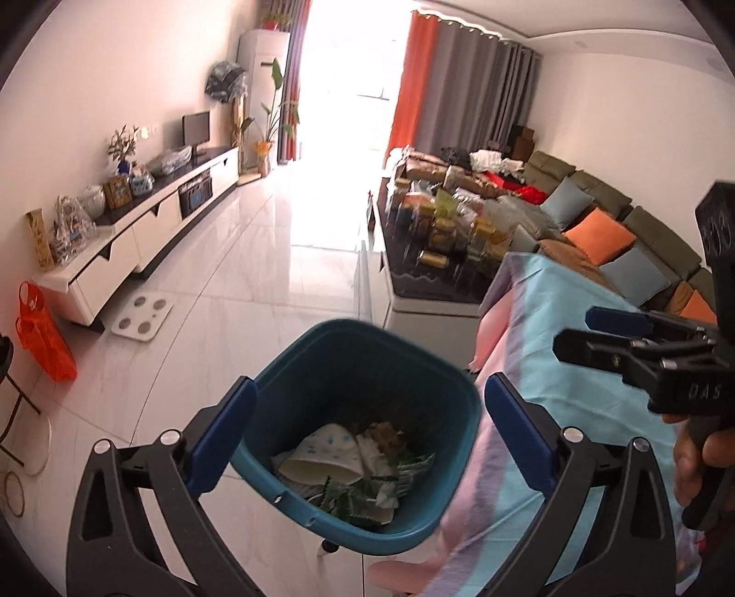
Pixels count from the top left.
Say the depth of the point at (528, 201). about 2.08 m
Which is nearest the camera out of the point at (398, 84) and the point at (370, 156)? the point at (398, 84)
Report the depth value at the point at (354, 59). about 2.56 m
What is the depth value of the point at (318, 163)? about 3.34 m
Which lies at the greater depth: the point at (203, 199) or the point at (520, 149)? the point at (520, 149)
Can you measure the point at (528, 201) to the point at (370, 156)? about 2.16 m
